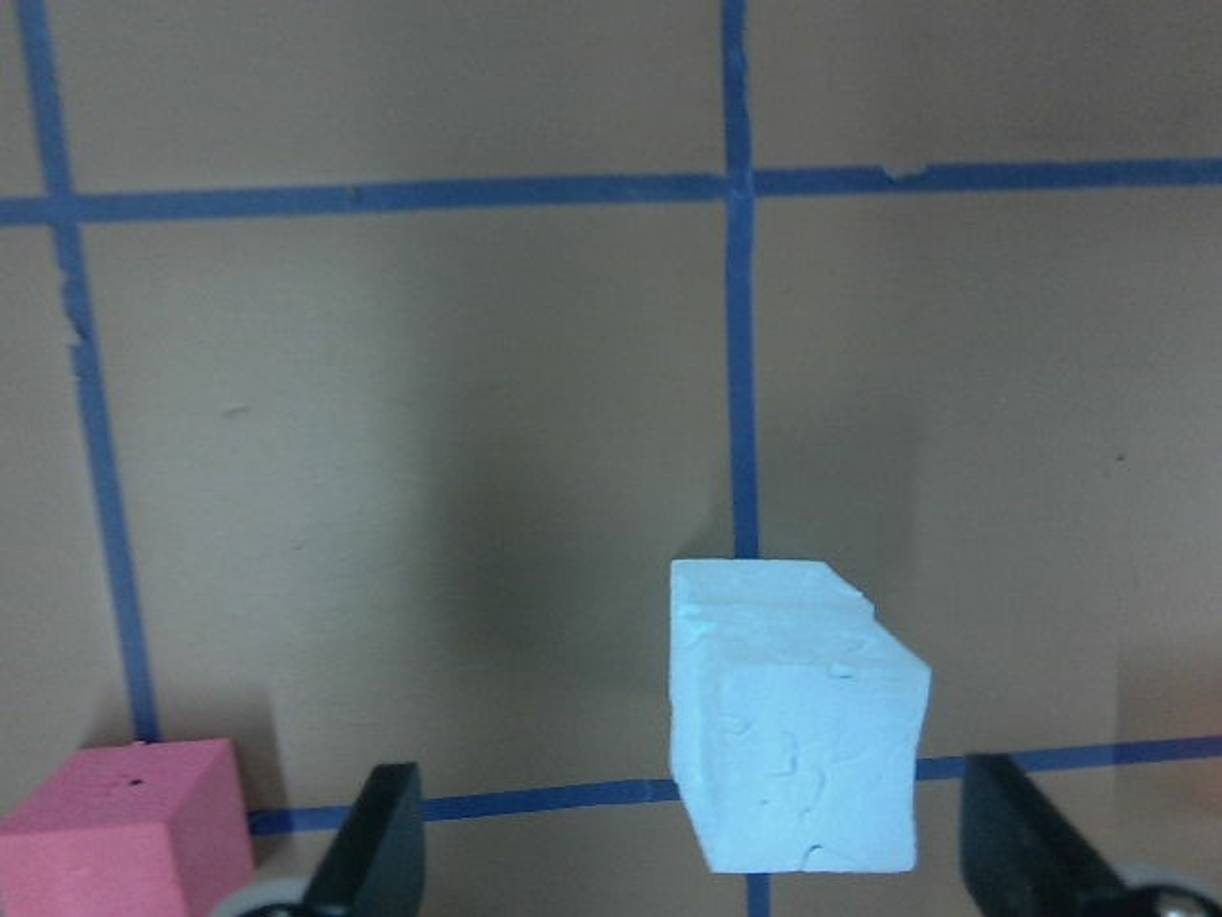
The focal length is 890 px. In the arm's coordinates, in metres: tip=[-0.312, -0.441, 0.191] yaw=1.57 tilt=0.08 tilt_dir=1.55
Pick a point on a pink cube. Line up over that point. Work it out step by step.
Pink cube: pixel (115, 837)
Where the gripper would land: (613, 554)
Error right in the image ~ -0.172 m
Error up in the image ~ -0.078 m
Image right, in the arm's axes = (cos(yaw), sin(yaw)) = (cos(1.57), sin(1.57)) = (0.001, 1.000)
Image up, in the arm's axes = (-sin(yaw), cos(yaw)) = (-1.000, 0.001)
Move = error right * image right + error up * image up = -0.172 * (0.001, 1.000) + (-0.078) * (-1.000, 0.001) = (0.078, -0.172) m
Goal = tip + move = (-0.312, -0.441) + (0.078, -0.172) = (-0.234, -0.613) m
Length of the move = sqrt(0.078**2 + (-0.172)**2) = 0.189 m
Lined up already (within 0.02 m)? 0.189 >= 0.02, so no
